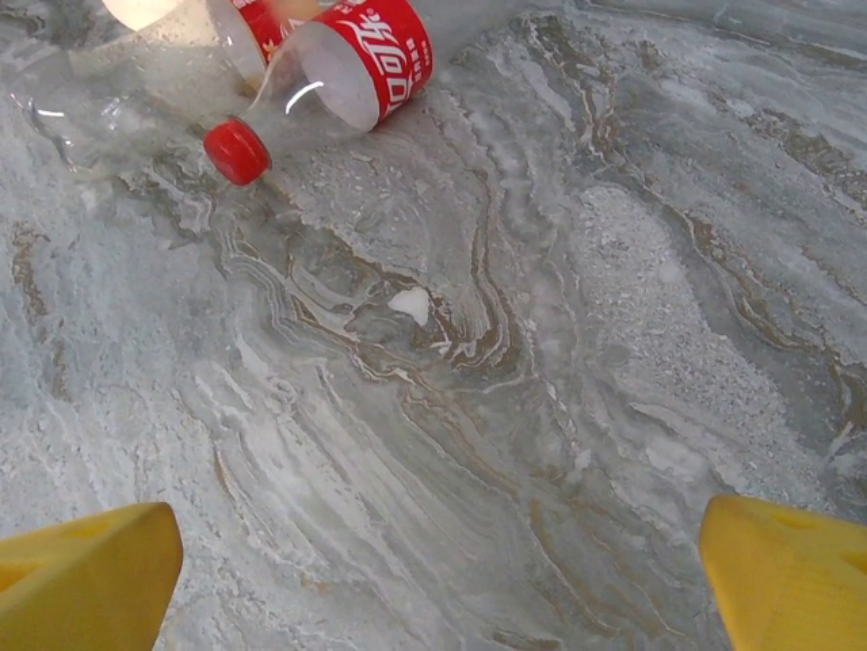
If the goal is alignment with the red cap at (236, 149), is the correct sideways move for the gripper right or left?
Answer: Left.
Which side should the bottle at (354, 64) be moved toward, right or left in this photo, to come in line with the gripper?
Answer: Right.
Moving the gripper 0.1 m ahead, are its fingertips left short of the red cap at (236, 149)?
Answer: Yes.
